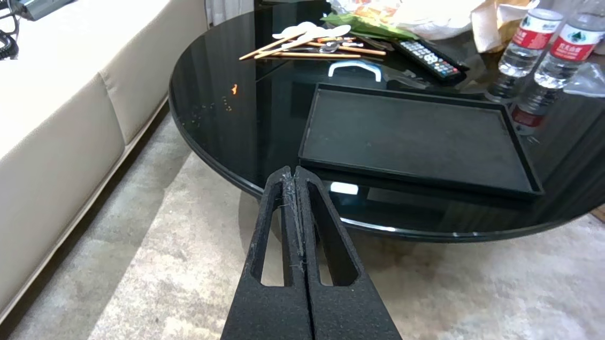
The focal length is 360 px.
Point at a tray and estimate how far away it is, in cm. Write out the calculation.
Location: (437, 140)
Edges: (307, 122), (525, 153)
Size in pixels = sqrt((525 - 307)^2 + (153 - 122)^2) = 220 px
True size: about 36.3 cm
Distance = focal length * true size / size in pixels = 360 * 36.3 / 220 = 59.4 cm
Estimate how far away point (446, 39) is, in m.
0.929
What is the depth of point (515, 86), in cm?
75.6
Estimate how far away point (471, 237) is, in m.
0.481
